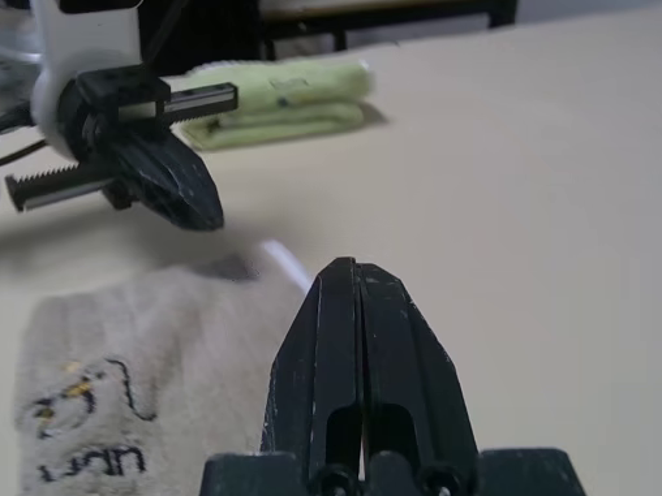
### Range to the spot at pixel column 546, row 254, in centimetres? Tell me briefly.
It's about 32.1 cm away.

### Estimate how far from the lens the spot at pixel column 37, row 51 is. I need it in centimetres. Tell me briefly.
Around 27.1 cm.

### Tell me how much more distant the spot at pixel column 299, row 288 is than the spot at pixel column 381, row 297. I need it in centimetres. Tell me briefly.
It's 17.7 cm deeper.

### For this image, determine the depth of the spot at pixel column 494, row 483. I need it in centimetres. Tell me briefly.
I'd estimate 6.4 cm.

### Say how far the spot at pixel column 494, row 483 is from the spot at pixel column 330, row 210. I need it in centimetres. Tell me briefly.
Best guess: 31.0 cm.

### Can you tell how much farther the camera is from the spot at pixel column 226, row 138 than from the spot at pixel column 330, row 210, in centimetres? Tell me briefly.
9.0 cm more distance.

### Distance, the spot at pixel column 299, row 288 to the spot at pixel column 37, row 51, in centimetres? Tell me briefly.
It's about 19.6 cm.

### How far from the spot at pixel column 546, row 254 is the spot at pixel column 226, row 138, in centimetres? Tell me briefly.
I get 28.4 cm.

